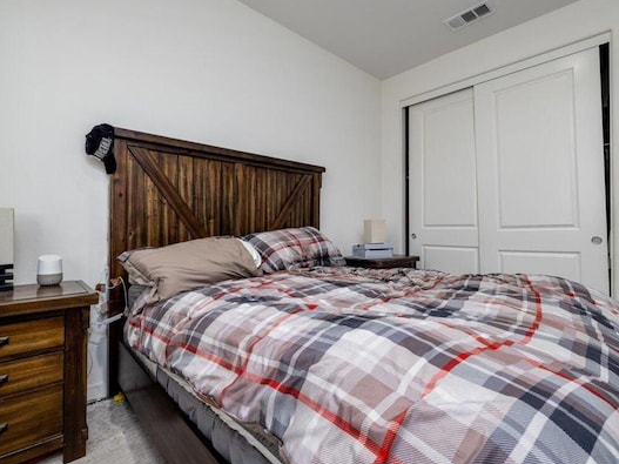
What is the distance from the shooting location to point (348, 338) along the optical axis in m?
0.73

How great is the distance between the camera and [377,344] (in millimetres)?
690

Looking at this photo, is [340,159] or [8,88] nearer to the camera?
[8,88]

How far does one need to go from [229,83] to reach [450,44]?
2.06 meters

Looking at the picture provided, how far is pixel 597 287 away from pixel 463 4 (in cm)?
234

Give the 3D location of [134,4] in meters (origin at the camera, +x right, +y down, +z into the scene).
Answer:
(-1.04, -1.36, 2.00)

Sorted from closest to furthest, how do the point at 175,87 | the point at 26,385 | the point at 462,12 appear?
the point at 26,385 < the point at 175,87 < the point at 462,12

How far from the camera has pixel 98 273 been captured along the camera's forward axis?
1.86 meters

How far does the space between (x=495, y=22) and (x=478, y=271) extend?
212 centimetres

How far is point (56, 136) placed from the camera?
68.8 inches

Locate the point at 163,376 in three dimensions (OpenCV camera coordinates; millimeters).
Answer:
(-546, 544, 1265)

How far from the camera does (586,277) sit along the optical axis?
243cm

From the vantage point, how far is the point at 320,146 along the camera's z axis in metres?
3.09

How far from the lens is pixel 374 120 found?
3664 millimetres

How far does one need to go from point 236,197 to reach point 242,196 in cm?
5

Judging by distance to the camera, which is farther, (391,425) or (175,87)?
(175,87)

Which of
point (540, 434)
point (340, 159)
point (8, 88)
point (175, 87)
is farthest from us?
point (340, 159)

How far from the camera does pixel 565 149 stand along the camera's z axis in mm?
2542

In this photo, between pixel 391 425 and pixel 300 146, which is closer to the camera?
pixel 391 425

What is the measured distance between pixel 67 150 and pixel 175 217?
25.0 inches

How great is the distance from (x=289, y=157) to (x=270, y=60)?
31.1 inches

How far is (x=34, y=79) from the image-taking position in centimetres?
169

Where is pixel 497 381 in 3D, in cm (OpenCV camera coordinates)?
(31, 25, 54)
